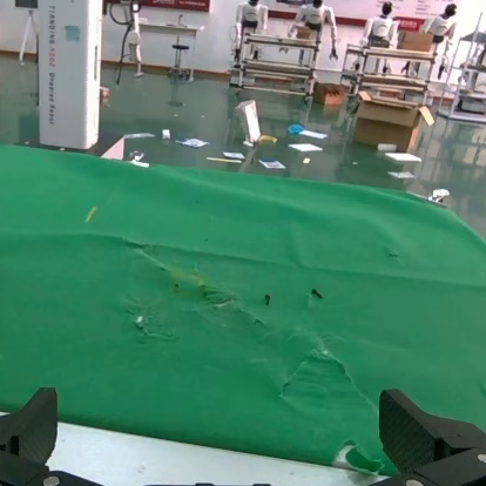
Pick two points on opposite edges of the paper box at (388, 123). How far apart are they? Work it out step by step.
Real size ~ 55.3 cm
Edges: (357, 117), (418, 130)
Apparent size = sqrt((418 - 357)**2 + (130 - 117)**2) = 62 px
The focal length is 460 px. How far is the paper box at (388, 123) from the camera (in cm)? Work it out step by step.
Depth = focal length * real size / apparent size = 460 * 55.3 / 62 = 410.3 cm
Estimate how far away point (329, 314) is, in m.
0.453
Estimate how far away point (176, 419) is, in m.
0.320
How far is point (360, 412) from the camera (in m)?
0.337
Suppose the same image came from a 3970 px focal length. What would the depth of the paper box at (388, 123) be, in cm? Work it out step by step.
Depth = focal length * real size / apparent size = 3970 * 55.3 / 62 = 3541.0 cm
